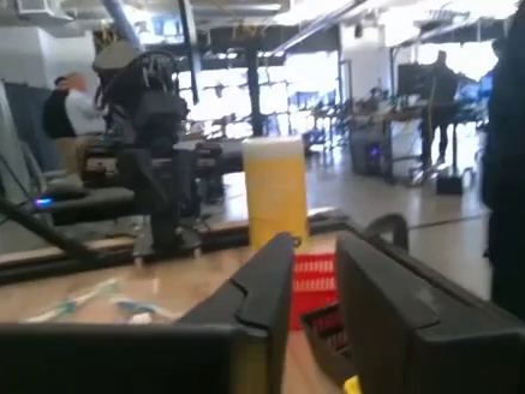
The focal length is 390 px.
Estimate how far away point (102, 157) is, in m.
0.49
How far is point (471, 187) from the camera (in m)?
4.28
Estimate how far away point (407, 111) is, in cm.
458.8
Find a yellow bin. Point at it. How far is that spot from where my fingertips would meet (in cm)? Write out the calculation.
Where the fingertips would meet: pixel (322, 247), depth ≈ 10.9 cm
Yellow bin: pixel (275, 161), depth ≈ 64.7 cm
Forward = object depth - fingertip depth = 64.7 - 10.9 = 53.8 cm
Right of the fingertips ≈ -2.5 cm
Down from the fingertips ≈ -5.0 cm
Total distance = √(forward² + right² + down²) = √(53.8² + (-2.5)² + (-5.0)²) = 54.1 cm
